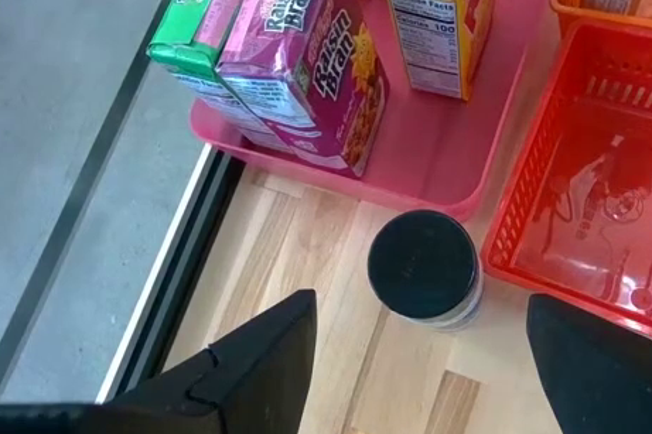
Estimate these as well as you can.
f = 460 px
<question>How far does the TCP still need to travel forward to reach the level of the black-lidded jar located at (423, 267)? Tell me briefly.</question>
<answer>The black-lidded jar located at (423, 267) is 7.0 cm ahead.</answer>
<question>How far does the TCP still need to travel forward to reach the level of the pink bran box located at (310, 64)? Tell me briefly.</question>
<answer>The pink bran box located at (310, 64) is 13.4 cm ahead.</answer>
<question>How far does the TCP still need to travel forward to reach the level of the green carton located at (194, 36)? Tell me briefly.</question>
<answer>The green carton located at (194, 36) is 14.0 cm ahead.</answer>
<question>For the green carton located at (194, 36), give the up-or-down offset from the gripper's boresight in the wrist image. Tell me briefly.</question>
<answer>6.9 cm up relative to the gripper axis.</answer>
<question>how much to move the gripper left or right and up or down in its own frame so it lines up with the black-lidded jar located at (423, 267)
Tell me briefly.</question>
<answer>The gripper should go 0.6 cm right and 2.0 cm down.</answer>
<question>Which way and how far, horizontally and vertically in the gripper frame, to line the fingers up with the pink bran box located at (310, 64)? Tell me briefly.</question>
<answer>You'd move 4.4 cm left and 5.6 cm up.</answer>
